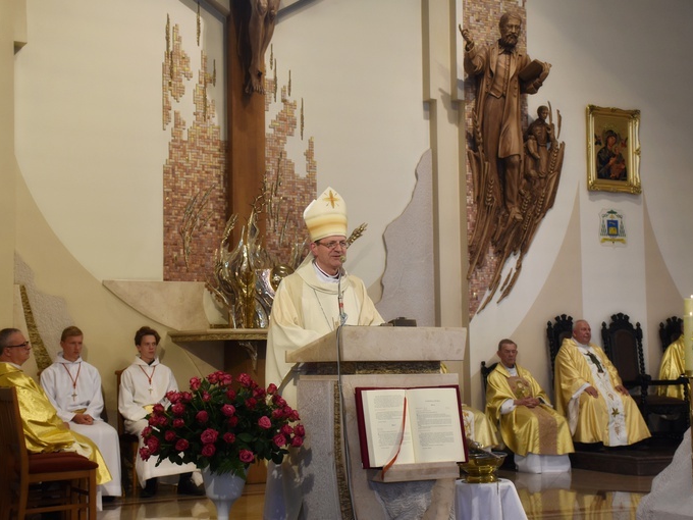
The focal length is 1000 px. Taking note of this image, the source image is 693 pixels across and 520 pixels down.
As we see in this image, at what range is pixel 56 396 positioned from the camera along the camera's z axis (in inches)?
313

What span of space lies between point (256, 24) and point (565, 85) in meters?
3.72

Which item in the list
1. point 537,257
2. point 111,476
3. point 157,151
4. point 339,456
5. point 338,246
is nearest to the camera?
point 339,456

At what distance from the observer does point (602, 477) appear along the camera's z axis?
897 centimetres

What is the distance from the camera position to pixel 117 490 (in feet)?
24.9

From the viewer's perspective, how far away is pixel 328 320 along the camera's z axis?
207 inches

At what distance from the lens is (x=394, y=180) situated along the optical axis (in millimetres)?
10036

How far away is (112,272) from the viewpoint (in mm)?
8662

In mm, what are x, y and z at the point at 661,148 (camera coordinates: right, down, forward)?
(3603, -1275, 11430)

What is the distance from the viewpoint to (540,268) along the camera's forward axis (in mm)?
10620

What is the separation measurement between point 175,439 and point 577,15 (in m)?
8.27

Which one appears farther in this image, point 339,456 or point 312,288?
point 312,288

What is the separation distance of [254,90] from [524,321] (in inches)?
148

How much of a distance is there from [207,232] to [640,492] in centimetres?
432

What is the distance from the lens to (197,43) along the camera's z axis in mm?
9262

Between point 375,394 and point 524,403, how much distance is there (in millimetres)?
5800

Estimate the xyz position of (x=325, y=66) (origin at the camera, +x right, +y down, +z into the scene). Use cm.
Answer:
(-21, -190, 981)

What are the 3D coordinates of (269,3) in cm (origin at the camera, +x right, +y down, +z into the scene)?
(-70, -234, 909)

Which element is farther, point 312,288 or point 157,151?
point 157,151

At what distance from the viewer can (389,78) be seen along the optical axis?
1012 centimetres

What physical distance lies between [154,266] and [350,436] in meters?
5.05

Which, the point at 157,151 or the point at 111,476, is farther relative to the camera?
the point at 157,151

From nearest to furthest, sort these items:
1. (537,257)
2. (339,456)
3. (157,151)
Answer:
(339,456) → (157,151) → (537,257)
